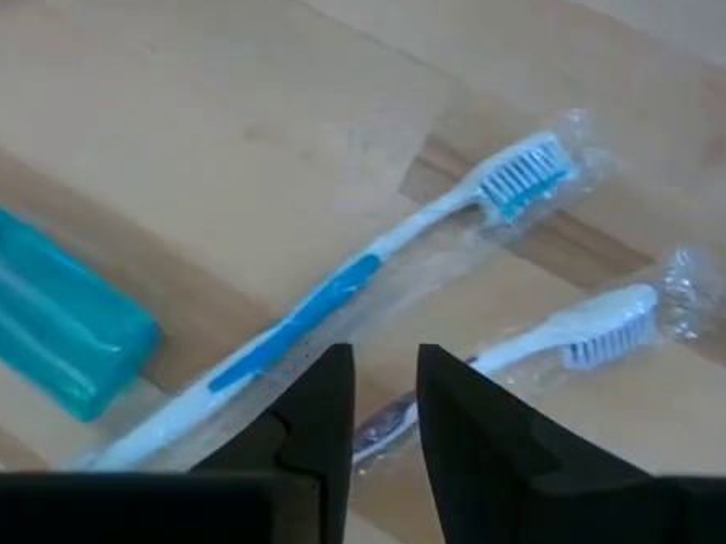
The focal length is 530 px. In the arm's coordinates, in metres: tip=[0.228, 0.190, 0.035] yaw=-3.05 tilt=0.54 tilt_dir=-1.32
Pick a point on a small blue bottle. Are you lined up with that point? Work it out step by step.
Small blue bottle: at (25, 297)
Spot straight below the gripper: (386, 366)
Offset right in the image ≈ -0.101 m
Offset up in the image ≈ 0.018 m
Image right, in the arm's axes = (cos(yaw), sin(yaw)) = (cos(-3.05), sin(-3.05)) = (-0.996, -0.091)
Image up, in the arm's axes = (-sin(yaw), cos(yaw)) = (0.091, -0.996)
Move = offset right × image right + offset up × image up = -0.101 × (-0.996, -0.091) + 0.018 × (0.091, -0.996) = (0.102, -0.009) m
Target = tip + move = (0.228, 0.190) + (0.102, -0.009) = (0.330, 0.181) m
Length of the move = √(0.102² + (-0.009)²) = 0.102 m
Lined up (within 0.02 m)? 0.102 ≥ 0.02, so no
